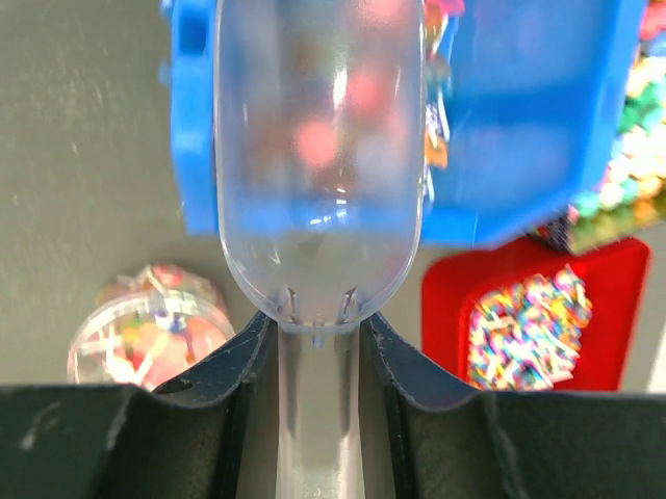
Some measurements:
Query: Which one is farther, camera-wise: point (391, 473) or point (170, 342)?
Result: point (170, 342)
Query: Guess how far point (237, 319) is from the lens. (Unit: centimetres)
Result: 27.8cm
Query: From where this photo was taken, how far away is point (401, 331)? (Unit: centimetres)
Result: 33.6cm
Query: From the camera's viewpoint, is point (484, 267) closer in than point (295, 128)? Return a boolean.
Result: false
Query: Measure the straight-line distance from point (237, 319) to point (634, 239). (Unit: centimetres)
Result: 32.0cm
